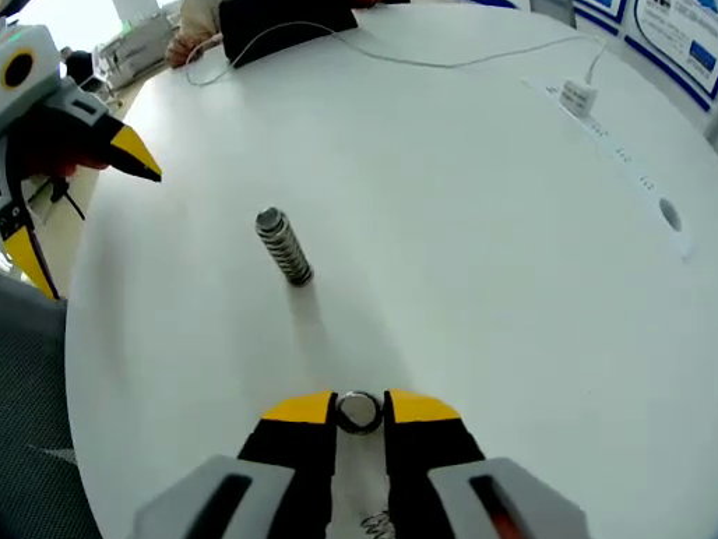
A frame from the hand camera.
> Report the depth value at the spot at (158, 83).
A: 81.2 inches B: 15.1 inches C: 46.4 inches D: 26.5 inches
B
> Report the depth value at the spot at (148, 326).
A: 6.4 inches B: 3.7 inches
A
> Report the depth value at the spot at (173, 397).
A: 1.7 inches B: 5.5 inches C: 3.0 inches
B
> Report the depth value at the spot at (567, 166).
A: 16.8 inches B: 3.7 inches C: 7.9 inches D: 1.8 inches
C
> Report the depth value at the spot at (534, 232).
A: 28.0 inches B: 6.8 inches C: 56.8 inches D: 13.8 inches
B
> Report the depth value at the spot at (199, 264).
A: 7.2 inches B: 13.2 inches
A
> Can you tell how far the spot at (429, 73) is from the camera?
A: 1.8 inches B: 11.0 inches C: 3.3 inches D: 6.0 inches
B
